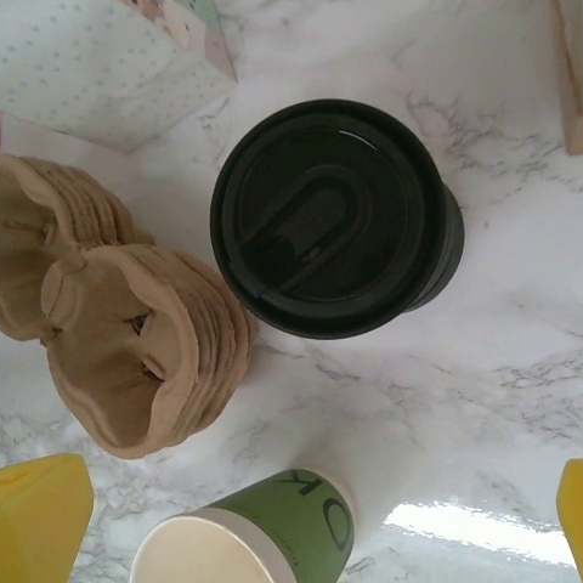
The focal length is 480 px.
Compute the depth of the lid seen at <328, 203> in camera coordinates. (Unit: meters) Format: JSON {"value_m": 0.165}
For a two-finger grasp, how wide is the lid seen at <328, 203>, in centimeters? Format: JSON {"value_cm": 8.5}
